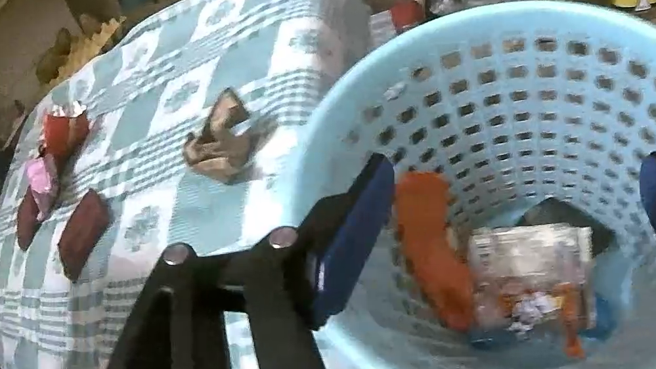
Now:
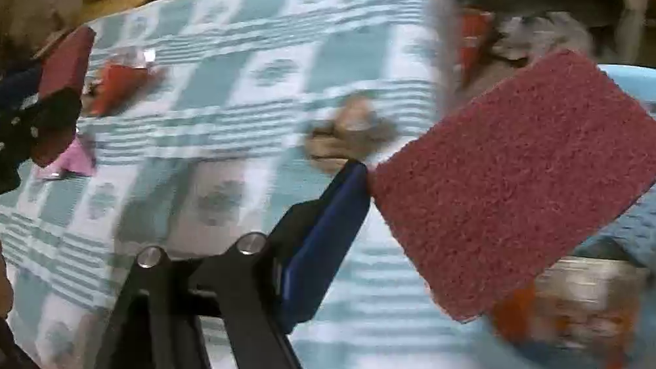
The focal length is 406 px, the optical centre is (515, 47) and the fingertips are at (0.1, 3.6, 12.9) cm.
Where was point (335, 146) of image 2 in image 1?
[209, 148]
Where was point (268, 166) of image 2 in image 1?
[175, 184]
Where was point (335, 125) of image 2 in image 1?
[210, 128]
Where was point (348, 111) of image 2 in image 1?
[216, 110]
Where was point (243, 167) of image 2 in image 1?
[157, 191]
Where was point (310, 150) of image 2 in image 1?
[187, 157]
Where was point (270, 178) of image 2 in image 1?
[176, 195]
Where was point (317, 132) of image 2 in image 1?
[195, 139]
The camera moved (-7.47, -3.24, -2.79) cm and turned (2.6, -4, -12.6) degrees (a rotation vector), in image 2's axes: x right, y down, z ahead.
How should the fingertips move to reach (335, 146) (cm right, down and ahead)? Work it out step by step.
Same point in image 1: (209, 148)
Lens distortion: too large to triangulate
Depth by eye ≈ 23.2 cm
Right of the camera ≈ -11.3 cm
Down from the camera ≈ 6.2 cm
From the fingertips = (right, down, depth) − fingertips = (-11.3, 6.2, 23.2) − (0.1, 3.6, 12.9) = (-11.4, 2.6, 10.3) cm
If I closed now, would that point be between the fingertips? no
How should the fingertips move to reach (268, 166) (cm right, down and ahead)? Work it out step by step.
Same point in image 1: (175, 184)
Lens distortion: too large to triangulate
Depth by eye ≈ 25.2 cm
Right of the camera ≈ -18.4 cm
Down from the camera ≈ 8.9 cm
From the fingertips = (right, down, depth) − fingertips = (-18.4, 8.9, 25.2) − (0.1, 3.6, 12.9) = (-18.5, 5.3, 12.3) cm
If I closed now, would that point be between the fingertips? no
